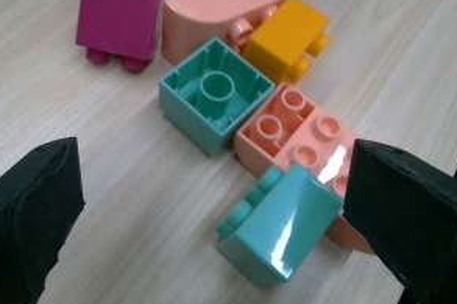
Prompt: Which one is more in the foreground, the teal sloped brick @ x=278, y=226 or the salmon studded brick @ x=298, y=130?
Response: the teal sloped brick

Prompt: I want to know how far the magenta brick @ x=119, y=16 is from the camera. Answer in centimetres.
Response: 14 centimetres

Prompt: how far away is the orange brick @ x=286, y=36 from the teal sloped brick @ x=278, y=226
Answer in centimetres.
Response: 7 centimetres

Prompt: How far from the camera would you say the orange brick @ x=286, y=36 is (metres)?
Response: 0.13 metres

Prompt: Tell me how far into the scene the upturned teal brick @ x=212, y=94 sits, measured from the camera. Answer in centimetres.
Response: 14 centimetres

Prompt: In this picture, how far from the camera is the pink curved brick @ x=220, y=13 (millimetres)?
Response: 131 millimetres

